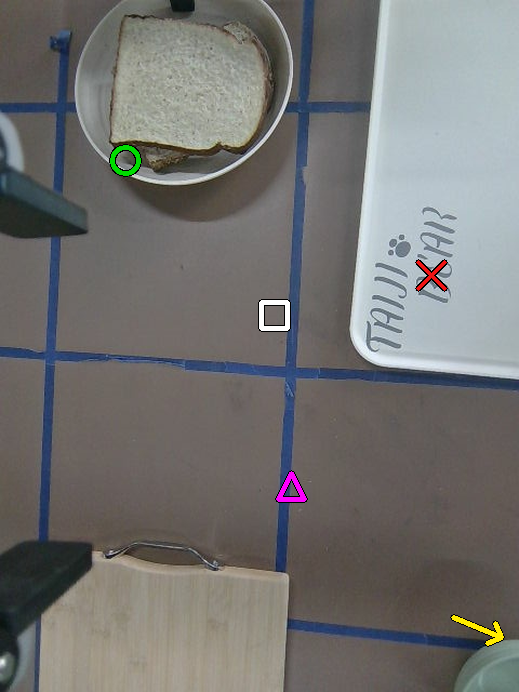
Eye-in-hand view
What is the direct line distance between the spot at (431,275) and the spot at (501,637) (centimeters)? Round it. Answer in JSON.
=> {"result_cm": 33}
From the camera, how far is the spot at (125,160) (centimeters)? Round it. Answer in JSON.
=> {"result_cm": 48}
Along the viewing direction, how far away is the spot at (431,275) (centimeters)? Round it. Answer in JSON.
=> {"result_cm": 45}
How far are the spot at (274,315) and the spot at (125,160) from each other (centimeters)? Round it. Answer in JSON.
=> {"result_cm": 20}
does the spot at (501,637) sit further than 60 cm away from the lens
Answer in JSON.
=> {"result": false}
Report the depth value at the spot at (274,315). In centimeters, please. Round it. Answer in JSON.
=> {"result_cm": 47}
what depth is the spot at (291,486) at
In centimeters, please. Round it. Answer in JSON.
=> {"result_cm": 47}
